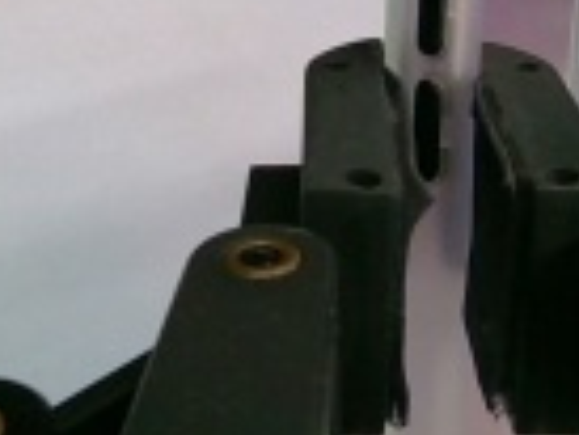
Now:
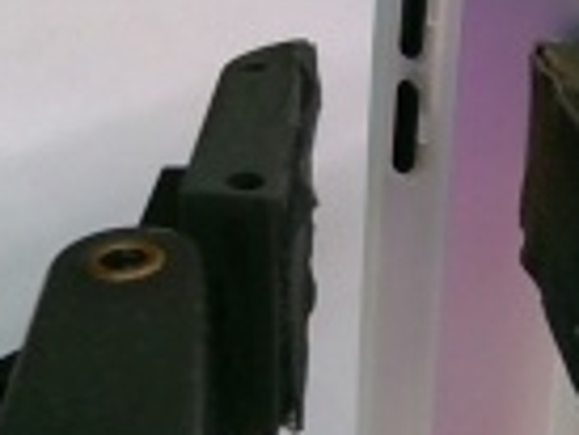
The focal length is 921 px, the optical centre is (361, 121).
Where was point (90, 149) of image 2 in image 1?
[158, 152]
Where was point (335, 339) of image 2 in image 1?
hidden
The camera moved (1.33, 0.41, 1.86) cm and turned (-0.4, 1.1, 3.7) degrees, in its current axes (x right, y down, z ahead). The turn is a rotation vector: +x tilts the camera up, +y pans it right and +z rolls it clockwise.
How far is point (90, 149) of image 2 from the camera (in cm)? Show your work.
Same point in image 1: (158, 152)
Lens distortion: small
Without the rotation = (158, 152) rotated by (0.4, -1.1, -3.7) degrees = (142, 159)
Disparity in x = 142 - 90 = 52 px
Pixels from centre = 142 - 361 = -219 px
Depth = (focal length * move right - pixels from centre * move ahead) / disparity = (921 * 1.33 - (-219) * 1.86) / 52 = (1224.93 - (-407.34)) / 52 = 1632.27 / 52 = 31.4 cm
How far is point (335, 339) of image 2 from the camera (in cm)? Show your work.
Same point in image 1: hidden, so can't triangulate
Depth by eye ~ 31.0 cm
